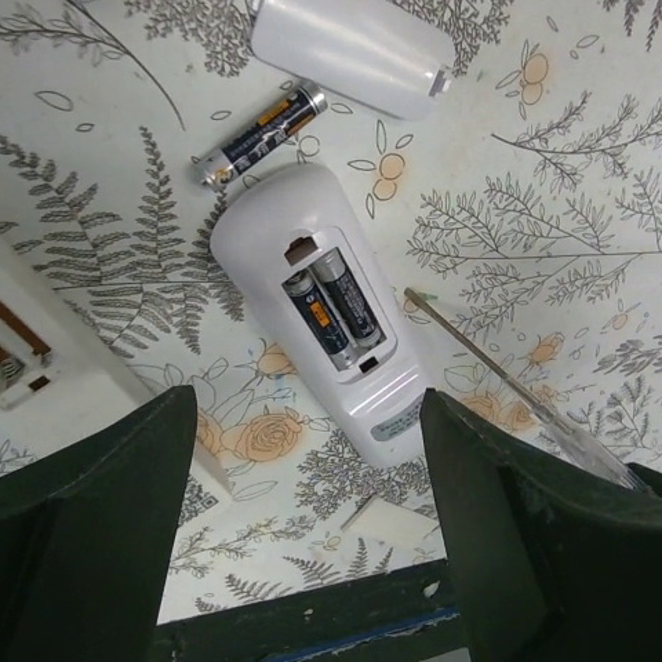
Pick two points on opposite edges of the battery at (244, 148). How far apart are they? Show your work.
Physical span: about 4.3 cm
Edge pixels: (201, 182), (320, 90)
Apparent span = sqrt((320 - 201)^2 + (182 - 90)^2) = 150 px
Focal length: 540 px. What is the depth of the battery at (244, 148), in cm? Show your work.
Depth = focal length * physical span / apparent span = 540 * 4.3 / 150 = 15.5 cm
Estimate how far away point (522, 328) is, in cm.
25.2
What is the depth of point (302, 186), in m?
0.164
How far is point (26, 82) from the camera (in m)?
0.135
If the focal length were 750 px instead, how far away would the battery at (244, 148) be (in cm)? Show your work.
Depth = focal length * physical span / apparent span = 750 * 4.3 / 150 = 21.5 cm
